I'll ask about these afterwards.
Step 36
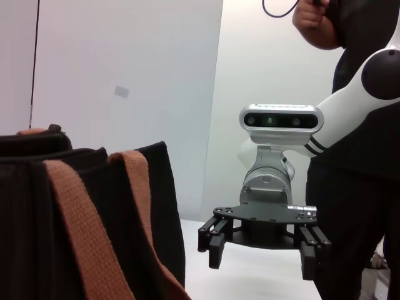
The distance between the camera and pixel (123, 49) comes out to 82.2 cm.
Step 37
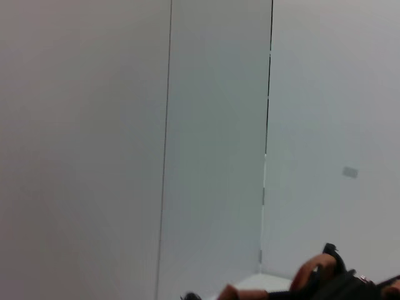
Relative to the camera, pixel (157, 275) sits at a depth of 63.5 cm.
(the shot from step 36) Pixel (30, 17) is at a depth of 80.7 cm.
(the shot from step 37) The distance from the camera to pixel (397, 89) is 80.3 cm.
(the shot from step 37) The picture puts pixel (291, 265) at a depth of 91.2 cm.
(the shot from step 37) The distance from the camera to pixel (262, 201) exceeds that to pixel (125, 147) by 38.8 cm.
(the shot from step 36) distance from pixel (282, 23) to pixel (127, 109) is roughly 118.6 cm
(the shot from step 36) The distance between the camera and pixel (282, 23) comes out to 176.4 cm.
